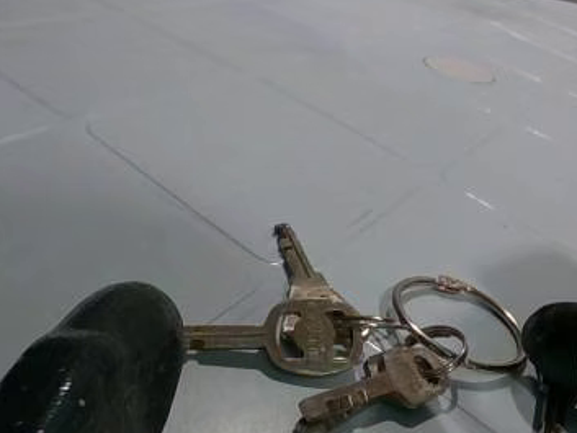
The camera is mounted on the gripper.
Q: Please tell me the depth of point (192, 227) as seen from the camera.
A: about 20.5 cm
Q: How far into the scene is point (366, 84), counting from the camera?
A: about 37.2 cm
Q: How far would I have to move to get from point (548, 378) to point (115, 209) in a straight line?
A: about 13.4 cm
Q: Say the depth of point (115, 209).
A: about 20.6 cm
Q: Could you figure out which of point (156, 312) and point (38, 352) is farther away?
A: point (156, 312)
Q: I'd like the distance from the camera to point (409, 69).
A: about 41.8 cm
